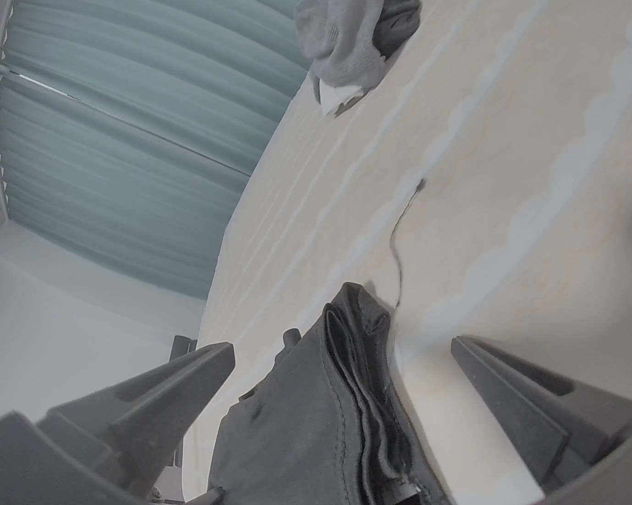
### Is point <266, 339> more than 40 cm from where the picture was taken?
No

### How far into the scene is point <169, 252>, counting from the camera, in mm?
1964 mm

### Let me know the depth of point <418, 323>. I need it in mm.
106 mm

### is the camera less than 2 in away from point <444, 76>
No

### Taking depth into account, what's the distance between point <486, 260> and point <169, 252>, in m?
2.333 m

